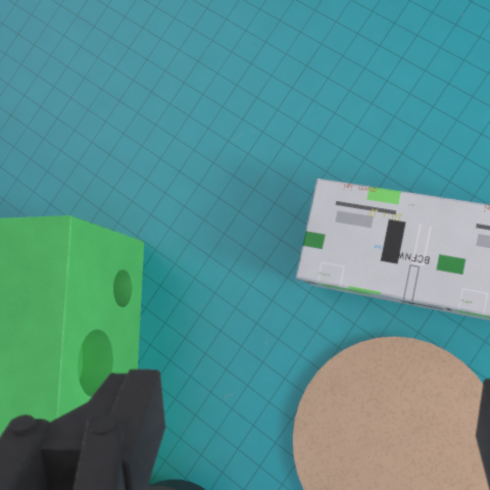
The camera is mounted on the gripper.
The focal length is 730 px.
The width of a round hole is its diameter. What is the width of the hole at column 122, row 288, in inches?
approx. 0.7 inches
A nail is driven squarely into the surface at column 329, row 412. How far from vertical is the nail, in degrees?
approx. 0 degrees
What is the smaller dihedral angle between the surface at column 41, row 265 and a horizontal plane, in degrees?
approx. 0 degrees
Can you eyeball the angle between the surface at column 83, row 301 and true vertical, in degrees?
approx. 0 degrees
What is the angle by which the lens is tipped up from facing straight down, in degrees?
approx. 22 degrees
